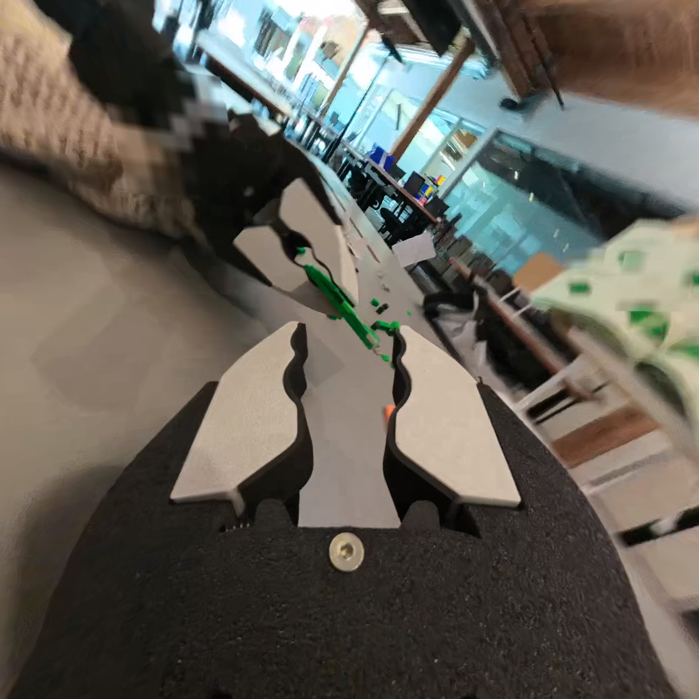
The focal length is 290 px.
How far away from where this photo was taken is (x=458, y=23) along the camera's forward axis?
398.9 centimetres

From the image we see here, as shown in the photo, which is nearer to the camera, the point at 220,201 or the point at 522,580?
the point at 522,580

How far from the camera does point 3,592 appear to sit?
0.286ft

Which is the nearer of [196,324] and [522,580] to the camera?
[522,580]

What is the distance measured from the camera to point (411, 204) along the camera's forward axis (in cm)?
328.5

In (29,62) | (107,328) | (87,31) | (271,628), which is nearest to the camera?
(271,628)

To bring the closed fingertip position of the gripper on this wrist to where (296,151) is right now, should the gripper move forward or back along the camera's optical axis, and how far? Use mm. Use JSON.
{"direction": "forward", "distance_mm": 54}

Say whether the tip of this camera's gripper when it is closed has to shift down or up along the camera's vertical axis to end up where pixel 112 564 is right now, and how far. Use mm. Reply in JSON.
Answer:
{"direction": "down", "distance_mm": 47}

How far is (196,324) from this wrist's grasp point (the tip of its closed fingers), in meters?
0.12

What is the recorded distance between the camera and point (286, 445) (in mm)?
71

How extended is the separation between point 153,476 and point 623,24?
5.60 meters

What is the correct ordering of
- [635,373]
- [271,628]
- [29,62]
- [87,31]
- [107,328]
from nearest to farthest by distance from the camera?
1. [271,628]
2. [87,31]
3. [107,328]
4. [29,62]
5. [635,373]

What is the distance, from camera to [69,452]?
118 millimetres

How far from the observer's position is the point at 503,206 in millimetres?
4642

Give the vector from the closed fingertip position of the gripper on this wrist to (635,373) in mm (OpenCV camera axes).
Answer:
(341, 38, 207)

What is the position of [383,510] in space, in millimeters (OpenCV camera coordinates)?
(23, 110, 199)

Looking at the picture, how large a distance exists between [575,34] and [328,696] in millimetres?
6144

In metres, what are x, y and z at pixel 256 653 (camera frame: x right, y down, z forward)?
(-0.012, 0.041, 0.039)

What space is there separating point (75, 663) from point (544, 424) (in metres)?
3.99

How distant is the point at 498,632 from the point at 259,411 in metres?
0.06

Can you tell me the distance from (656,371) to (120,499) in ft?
1.52

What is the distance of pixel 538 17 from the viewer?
3773 mm

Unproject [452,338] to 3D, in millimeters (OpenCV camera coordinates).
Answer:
(222, -25, 631)

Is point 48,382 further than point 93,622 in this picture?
Yes

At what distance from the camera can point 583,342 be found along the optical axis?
40.0 cm

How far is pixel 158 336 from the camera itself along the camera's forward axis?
0.591 ft

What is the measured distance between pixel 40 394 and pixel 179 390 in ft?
0.18
